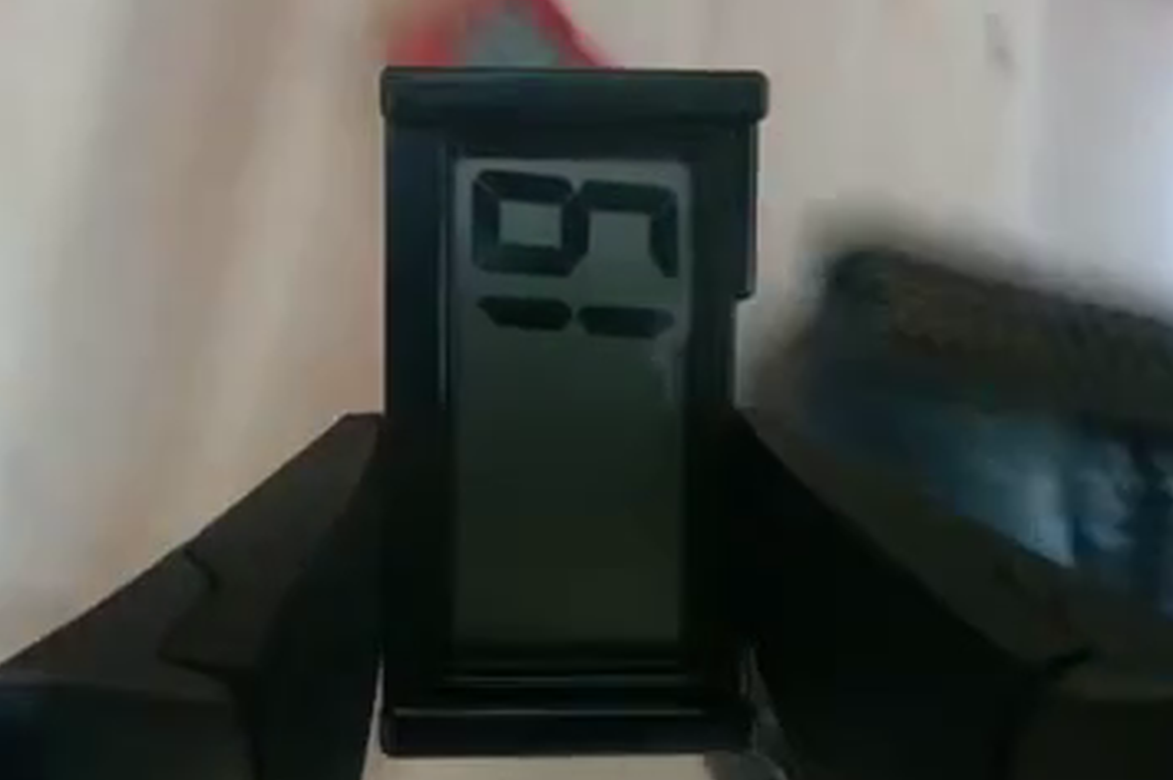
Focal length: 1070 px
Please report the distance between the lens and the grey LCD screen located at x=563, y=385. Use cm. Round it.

10 centimeters

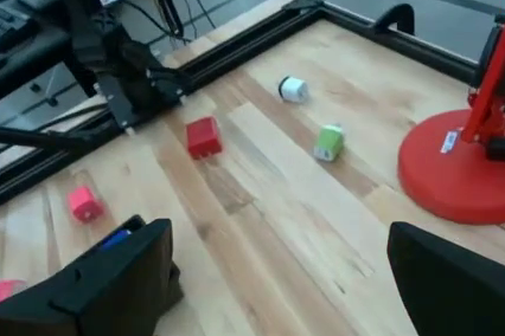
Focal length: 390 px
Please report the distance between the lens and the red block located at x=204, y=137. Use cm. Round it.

55 centimeters

